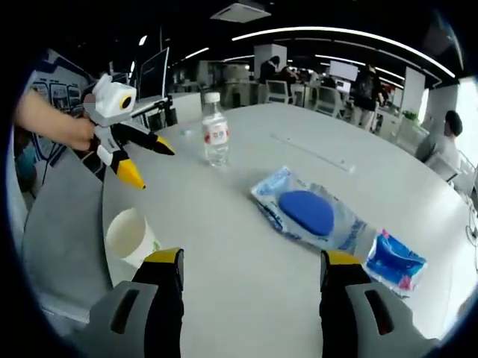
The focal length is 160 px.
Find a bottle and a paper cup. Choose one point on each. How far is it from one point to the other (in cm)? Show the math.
Bottle: at (214, 130), depth ≈ 32.1 cm
Paper cup: at (131, 242), depth ≈ 13.2 cm
Offset in the image plane ≈ 18.8 cm
Depth offset = 32.1 - 13.2 = 18.9 cm
Total distance = sqrt(offset in the image plane^2 + depth offset^2) = sqrt(18.8^2 + 18.9^2) = 26.7 cm
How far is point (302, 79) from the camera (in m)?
2.890
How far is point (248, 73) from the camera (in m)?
4.176
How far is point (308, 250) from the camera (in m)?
0.210
